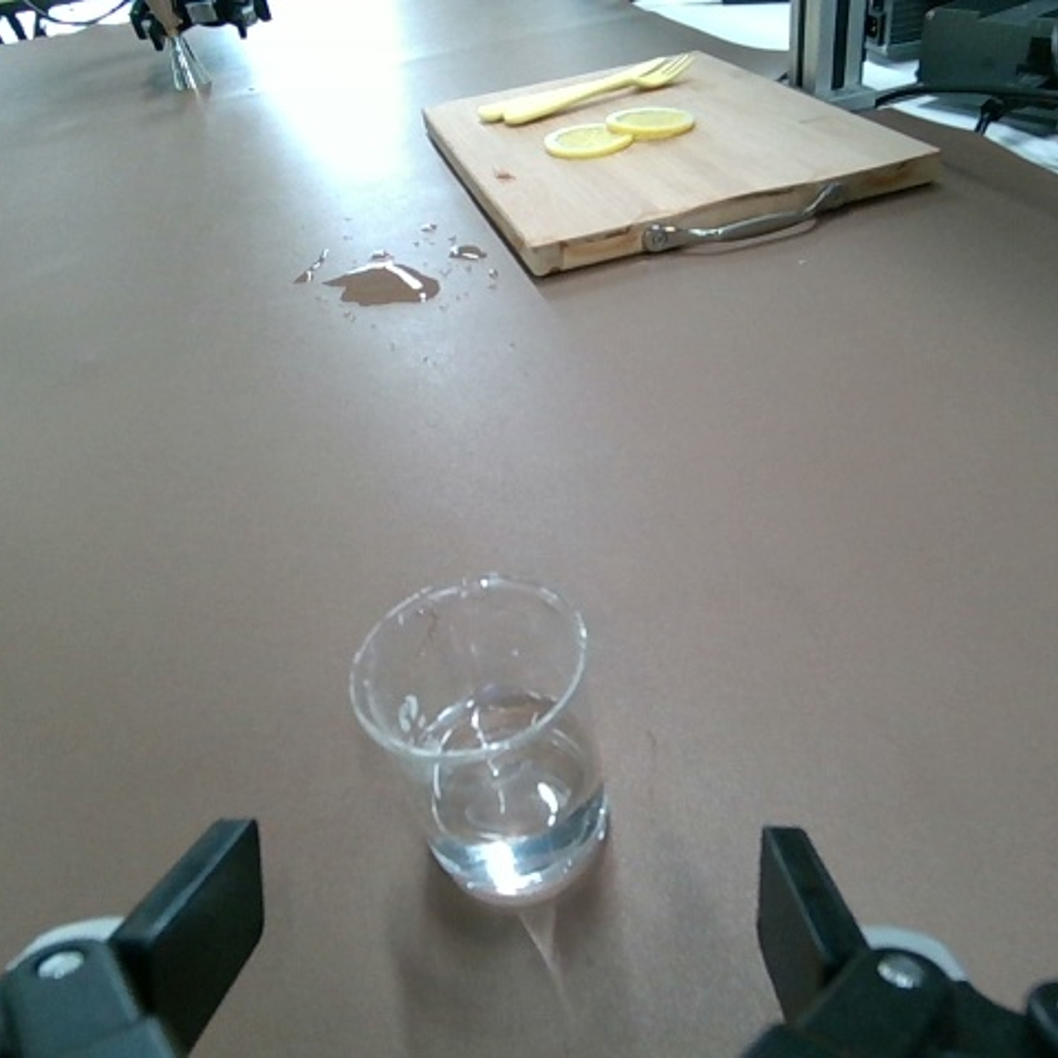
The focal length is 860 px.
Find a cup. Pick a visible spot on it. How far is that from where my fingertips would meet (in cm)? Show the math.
Where the fingertips would meet: pixel (517, 844), depth ≈ 16.4 cm
Cup: pixel (468, 677), depth ≈ 22.3 cm
Forward = object depth − fingertip depth = 22.3 − 16.4 = 5.9 cm
Right of the fingertips ≈ -1.7 cm
Down from the fingertips ≈ -2.2 cm
Total distance = √(forward² + right² + down²) = √(5.9² + (-1.7)² + (-2.2)²) = 6.5 cm
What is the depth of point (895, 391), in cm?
32.7
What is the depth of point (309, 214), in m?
0.568
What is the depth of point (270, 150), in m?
0.699
